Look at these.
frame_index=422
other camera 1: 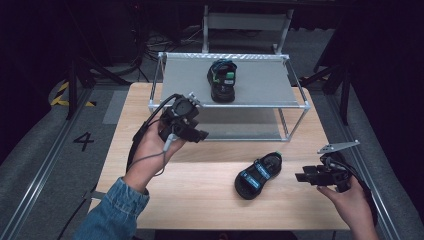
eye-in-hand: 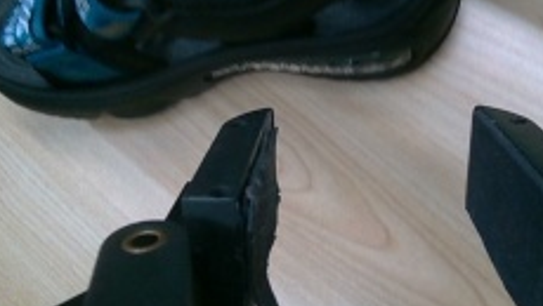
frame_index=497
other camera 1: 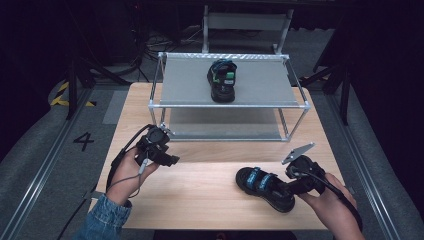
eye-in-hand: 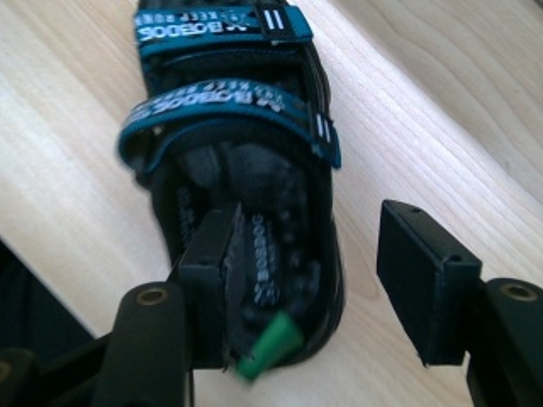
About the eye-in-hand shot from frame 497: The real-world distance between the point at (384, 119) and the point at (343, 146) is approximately 0.03 m.
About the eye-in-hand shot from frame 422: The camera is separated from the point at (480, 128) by 0.09 m.
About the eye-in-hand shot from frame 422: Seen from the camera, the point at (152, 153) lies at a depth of 0.22 m.
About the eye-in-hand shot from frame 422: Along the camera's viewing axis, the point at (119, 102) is 0.21 m out.
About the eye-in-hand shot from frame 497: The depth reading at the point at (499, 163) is 0.20 m.
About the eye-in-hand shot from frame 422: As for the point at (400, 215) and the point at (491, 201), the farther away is the point at (400, 215).
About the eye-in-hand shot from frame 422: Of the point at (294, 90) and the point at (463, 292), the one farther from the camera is the point at (294, 90).
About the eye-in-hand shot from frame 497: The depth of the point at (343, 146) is 0.20 m.
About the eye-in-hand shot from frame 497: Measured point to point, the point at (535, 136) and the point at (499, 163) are 0.03 m apart.
